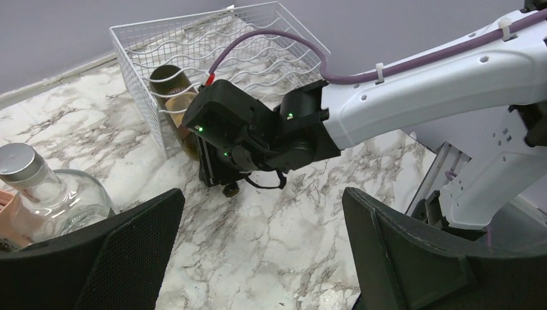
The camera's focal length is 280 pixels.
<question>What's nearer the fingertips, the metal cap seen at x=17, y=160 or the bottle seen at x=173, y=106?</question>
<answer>The metal cap — that one's closer.</answer>
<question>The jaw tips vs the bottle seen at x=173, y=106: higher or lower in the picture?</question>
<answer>In the picture, the jaw tips appear lower than the bottle seen at x=173, y=106.</answer>
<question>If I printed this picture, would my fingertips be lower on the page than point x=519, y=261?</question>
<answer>No.</answer>
